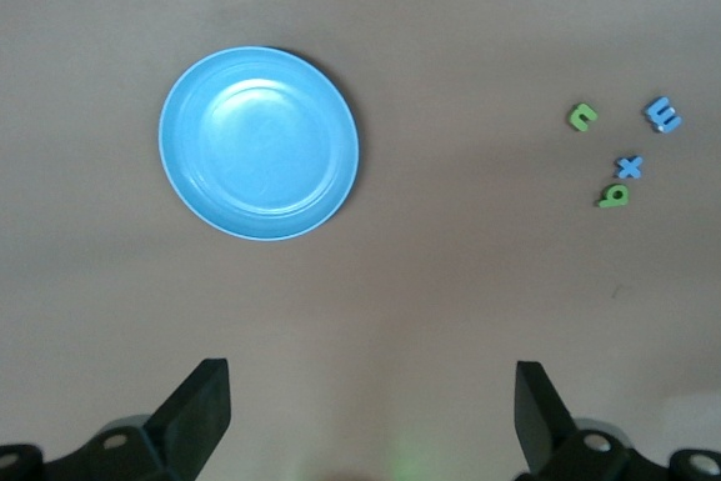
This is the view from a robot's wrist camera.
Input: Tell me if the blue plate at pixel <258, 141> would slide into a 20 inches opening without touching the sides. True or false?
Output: true
